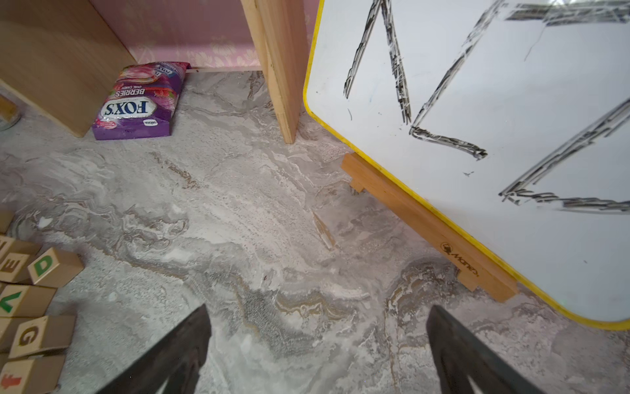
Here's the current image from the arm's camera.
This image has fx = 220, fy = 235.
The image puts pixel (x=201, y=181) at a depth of 0.329m.
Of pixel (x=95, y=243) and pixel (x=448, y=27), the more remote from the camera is pixel (x=95, y=243).
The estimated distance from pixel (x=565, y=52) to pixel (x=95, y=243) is 0.497m.
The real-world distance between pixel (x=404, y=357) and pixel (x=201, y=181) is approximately 0.325m.
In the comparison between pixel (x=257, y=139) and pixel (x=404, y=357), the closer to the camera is pixel (x=404, y=357).
